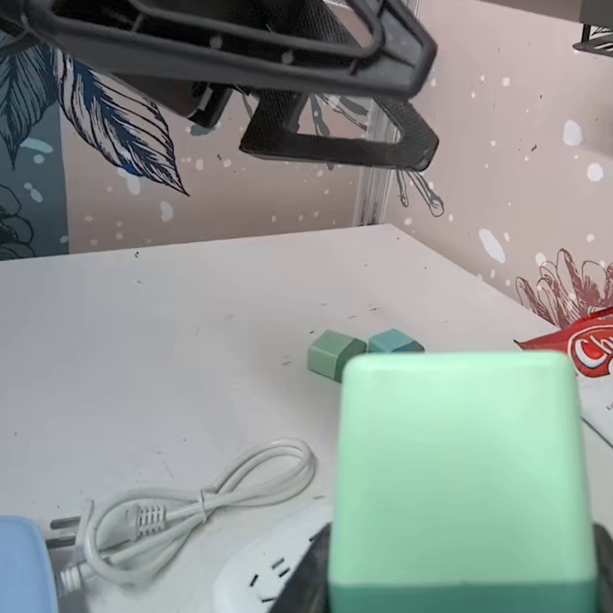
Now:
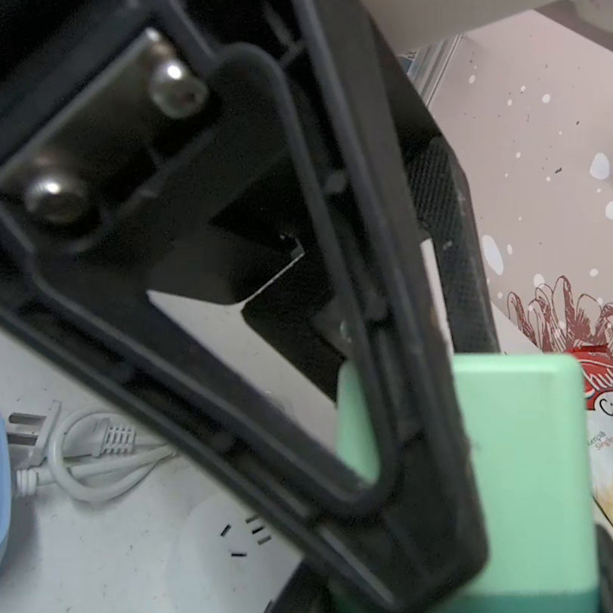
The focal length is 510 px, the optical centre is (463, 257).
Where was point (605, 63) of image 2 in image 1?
[552, 32]
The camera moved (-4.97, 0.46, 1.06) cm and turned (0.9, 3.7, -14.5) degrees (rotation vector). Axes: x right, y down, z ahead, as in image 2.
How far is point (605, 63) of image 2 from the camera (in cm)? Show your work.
In image 1: (552, 32)
Lens distortion: small, but non-square pixels can throw off triangulation
Depth by eye ≈ 70.7 cm
